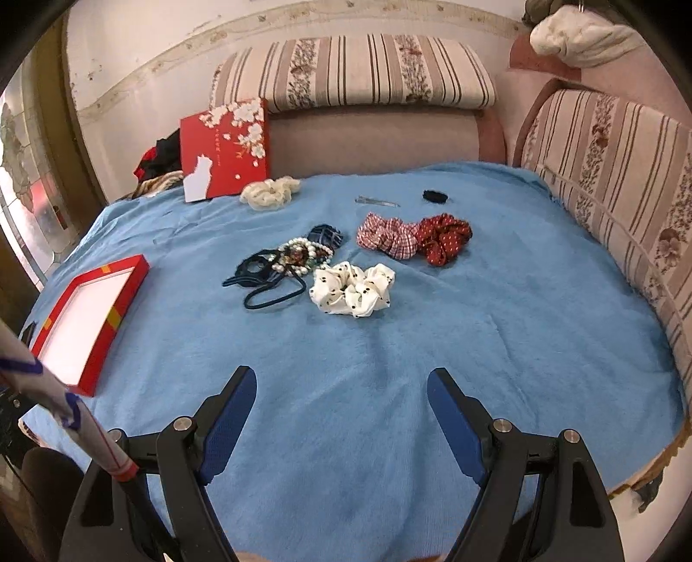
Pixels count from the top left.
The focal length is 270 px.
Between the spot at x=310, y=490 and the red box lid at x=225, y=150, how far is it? 64.5 centimetres.
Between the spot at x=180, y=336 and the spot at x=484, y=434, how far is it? 31.9 centimetres.
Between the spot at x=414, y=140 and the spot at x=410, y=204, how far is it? 25.3 centimetres.
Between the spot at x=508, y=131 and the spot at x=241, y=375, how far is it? 81.5 centimetres.
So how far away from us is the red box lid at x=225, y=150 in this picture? 50.5 centimetres.
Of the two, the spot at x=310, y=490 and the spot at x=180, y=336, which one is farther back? The spot at x=180, y=336.
